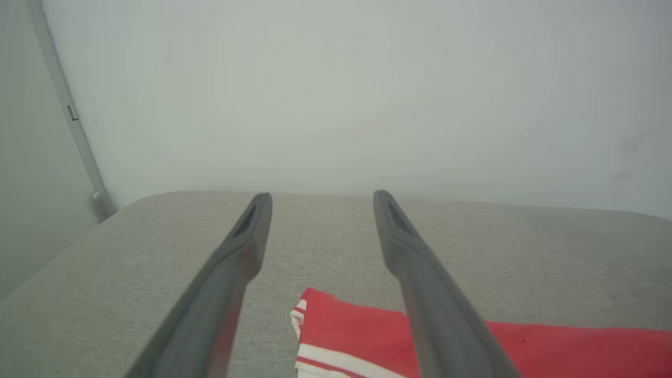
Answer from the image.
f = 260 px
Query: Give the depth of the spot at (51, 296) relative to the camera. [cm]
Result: 26.4 cm
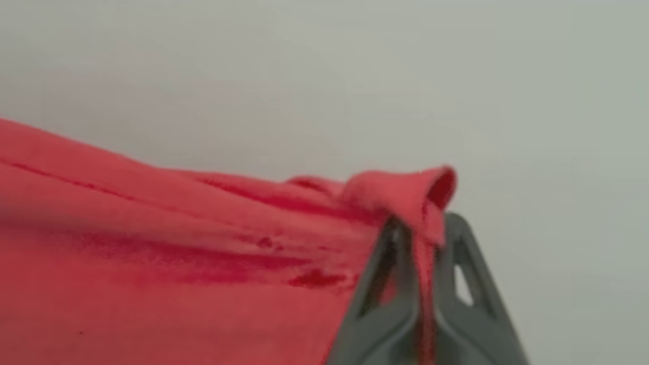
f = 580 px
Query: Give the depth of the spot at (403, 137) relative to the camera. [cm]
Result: 27.0 cm
